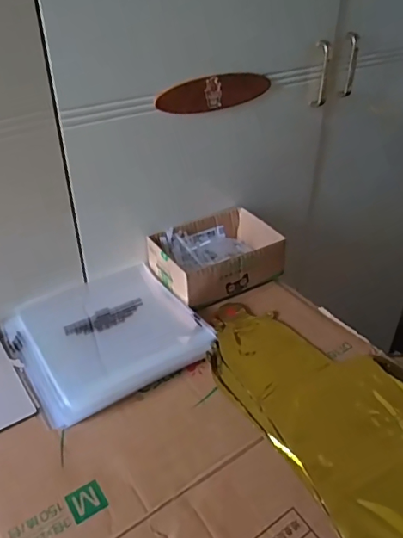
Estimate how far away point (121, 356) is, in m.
0.639
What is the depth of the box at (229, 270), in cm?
75.0
